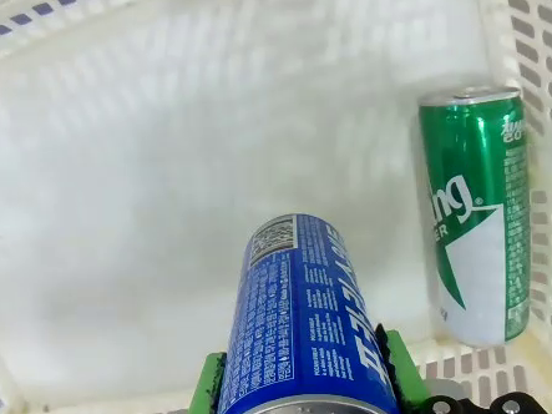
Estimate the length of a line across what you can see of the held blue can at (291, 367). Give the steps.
True size: about 4.6 cm
Opposite edges: (224, 367), (386, 367)
Size in pixels = 386 - 224 = 162 px
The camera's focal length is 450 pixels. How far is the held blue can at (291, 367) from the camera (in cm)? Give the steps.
Distance from the camera = focal length * true size / size in pixels = 450 * 4.6 / 162 = 12.8 cm
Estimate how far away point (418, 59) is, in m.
0.212
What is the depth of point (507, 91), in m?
0.186
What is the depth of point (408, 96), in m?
0.220
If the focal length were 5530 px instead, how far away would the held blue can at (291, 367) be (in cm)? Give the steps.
Distance from the camera = focal length * true size / size in pixels = 5530 * 4.6 / 162 = 157.0 cm
